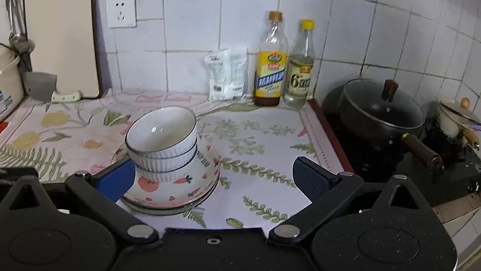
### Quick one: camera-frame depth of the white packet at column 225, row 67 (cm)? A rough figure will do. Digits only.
66

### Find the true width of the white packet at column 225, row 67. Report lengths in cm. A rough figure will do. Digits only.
10

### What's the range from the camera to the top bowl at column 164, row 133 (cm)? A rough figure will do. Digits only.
43

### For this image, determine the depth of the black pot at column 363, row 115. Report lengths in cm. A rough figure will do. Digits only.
50

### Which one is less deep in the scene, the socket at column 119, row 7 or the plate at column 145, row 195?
plate

